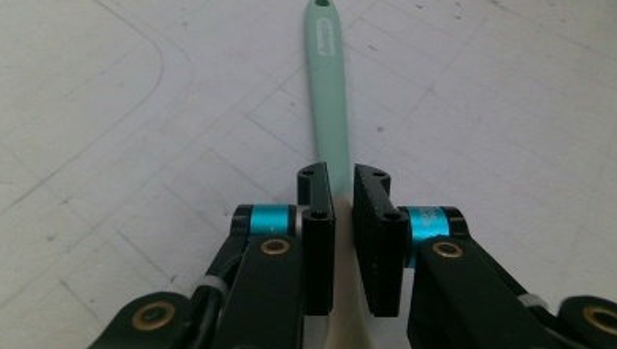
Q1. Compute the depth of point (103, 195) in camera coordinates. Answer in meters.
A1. The camera is 0.111 meters from point (103, 195).

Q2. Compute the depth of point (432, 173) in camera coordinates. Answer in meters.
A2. The camera is 0.125 meters from point (432, 173).

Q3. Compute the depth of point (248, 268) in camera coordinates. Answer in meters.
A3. The camera is 0.061 meters from point (248, 268).

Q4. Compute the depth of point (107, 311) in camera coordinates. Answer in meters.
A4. The camera is 0.095 meters from point (107, 311).

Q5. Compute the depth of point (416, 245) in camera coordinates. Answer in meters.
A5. The camera is 0.075 meters from point (416, 245).

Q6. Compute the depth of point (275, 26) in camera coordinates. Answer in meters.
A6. The camera is 0.157 meters from point (275, 26).

